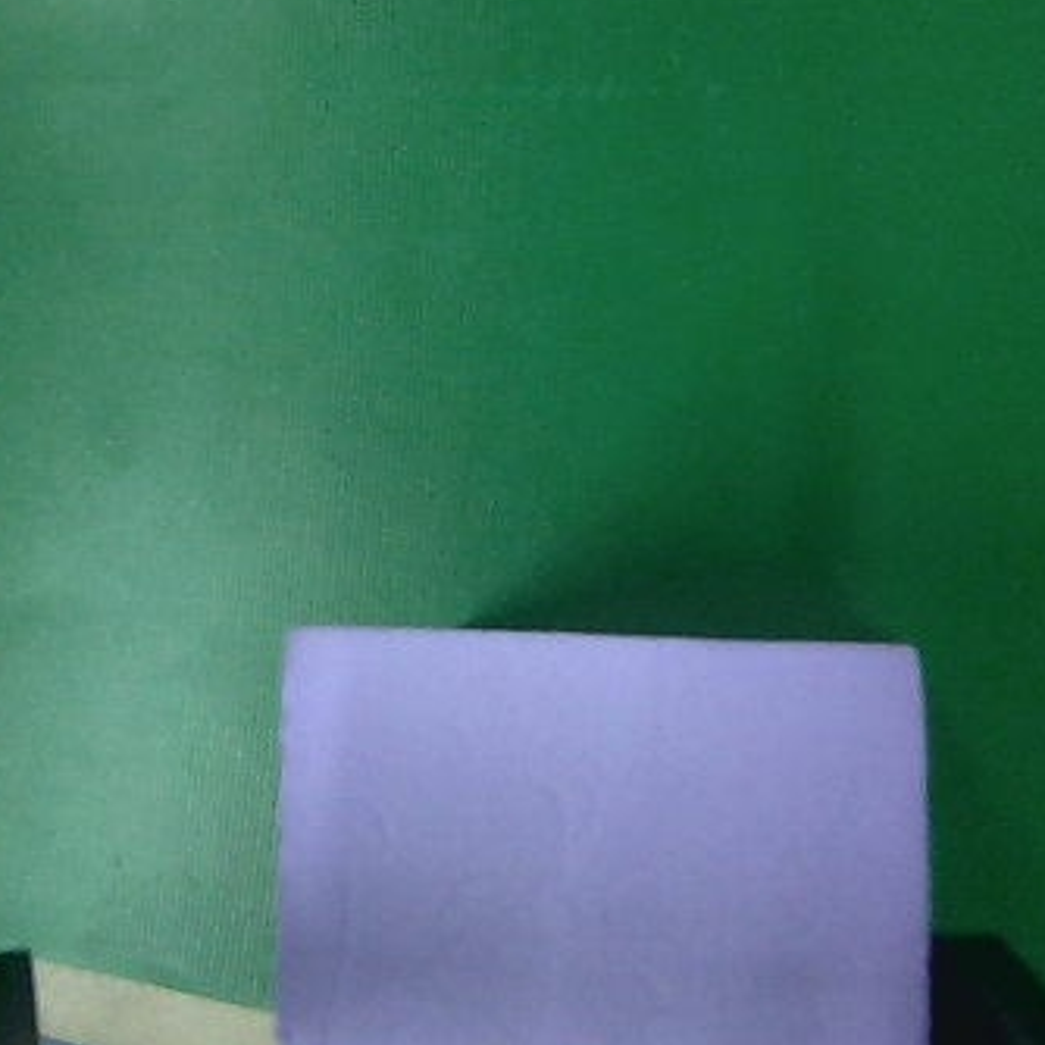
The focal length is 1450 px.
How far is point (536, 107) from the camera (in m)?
0.196
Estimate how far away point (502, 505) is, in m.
0.196
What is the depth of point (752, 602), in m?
0.184
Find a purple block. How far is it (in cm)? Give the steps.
Position in the image: (602, 880)
Opposite edges: (282, 914), (926, 922)
Span in pixels = sqrt((926 - 282)^2 + (922 - 914)^2) = 644 px
Physical span: about 6.2 cm
Distance = focal length * physical span / span in pixels = 1450 * 6.2 / 644 = 14.0 cm
